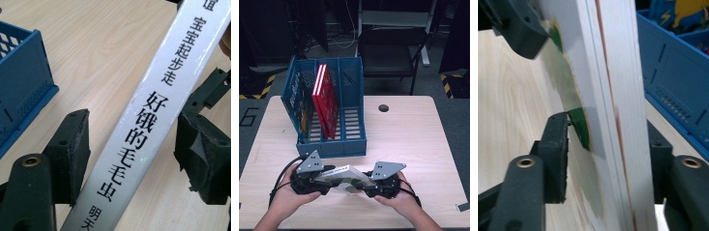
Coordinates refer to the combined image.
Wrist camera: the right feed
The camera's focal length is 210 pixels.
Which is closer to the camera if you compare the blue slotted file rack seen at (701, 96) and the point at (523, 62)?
The blue slotted file rack seen at (701, 96).
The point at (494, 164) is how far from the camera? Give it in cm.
About 21.6cm.
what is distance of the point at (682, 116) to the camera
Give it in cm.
About 26.5cm.
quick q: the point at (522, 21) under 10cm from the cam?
Yes.
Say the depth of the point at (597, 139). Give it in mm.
About 71mm.
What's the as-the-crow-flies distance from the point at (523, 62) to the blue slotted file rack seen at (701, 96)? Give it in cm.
About 27.2cm.
